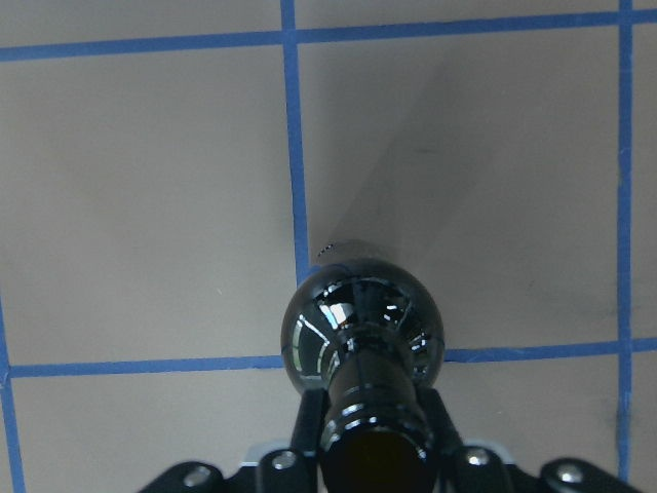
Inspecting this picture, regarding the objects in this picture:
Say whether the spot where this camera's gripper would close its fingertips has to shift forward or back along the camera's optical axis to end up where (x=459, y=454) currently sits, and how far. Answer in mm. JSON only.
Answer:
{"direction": "back", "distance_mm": 46}

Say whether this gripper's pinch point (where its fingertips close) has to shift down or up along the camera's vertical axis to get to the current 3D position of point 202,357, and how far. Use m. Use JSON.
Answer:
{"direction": "down", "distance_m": 0.028}

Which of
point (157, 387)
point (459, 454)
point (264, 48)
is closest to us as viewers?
point (459, 454)

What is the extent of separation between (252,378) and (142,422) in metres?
0.10

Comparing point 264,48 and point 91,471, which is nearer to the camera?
point 264,48

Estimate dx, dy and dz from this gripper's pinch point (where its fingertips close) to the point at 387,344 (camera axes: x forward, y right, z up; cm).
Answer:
(1.0, 0.8, 2.3)

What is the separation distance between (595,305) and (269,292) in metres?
0.25

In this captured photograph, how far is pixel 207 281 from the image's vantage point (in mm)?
361

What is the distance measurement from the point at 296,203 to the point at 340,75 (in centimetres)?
9.8

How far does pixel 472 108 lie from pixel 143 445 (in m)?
0.36

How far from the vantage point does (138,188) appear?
355 millimetres

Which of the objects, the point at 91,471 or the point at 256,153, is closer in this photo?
the point at 256,153

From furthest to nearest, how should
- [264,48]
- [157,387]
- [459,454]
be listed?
[157,387], [264,48], [459,454]

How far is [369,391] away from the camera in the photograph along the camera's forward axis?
0.421 feet

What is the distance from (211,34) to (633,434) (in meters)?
0.44

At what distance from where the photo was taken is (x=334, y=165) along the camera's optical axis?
0.35 m

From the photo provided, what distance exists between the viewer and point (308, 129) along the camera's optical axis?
34.8 centimetres

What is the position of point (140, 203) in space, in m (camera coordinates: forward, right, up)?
(0.356, -0.144, 0.031)

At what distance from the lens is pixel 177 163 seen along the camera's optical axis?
1.156ft

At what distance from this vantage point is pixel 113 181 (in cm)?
35.4

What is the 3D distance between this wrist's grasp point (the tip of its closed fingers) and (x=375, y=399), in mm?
41

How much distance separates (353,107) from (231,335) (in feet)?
0.64

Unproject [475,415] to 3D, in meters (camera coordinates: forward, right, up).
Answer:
(0.369, 0.111, -0.132)

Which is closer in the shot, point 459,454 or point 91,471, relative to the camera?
point 459,454

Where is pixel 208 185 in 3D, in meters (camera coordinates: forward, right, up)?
(0.354, -0.092, 0.045)

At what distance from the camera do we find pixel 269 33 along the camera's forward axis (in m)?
0.34

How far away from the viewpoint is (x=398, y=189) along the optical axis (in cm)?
35.2
